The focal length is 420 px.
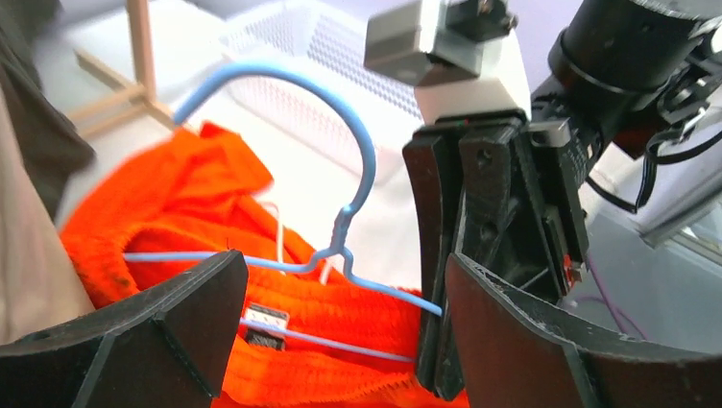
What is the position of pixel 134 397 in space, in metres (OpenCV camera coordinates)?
(-0.043, 0.037, 0.077)

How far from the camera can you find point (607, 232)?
72.4 centimetres

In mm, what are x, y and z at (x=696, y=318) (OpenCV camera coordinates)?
(528, 180, 649)

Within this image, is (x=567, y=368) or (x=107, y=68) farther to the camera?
(x=107, y=68)

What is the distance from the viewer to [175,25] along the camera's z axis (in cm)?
75.6

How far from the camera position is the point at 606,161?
1.450 ft

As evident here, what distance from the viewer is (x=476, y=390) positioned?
0.356 ft

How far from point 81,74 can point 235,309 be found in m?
0.635

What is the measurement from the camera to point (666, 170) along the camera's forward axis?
0.709 metres

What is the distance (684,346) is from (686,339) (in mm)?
17

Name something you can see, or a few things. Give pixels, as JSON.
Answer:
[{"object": "thin light blue wire hanger", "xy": [340, 236]}]

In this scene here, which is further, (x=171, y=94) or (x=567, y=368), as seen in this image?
(x=171, y=94)

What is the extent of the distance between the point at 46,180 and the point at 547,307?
531 mm

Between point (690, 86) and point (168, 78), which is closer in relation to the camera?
point (690, 86)

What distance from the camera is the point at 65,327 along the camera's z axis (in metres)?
0.079

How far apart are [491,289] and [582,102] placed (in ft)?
0.565

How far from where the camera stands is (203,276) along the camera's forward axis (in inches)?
4.43

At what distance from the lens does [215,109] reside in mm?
634
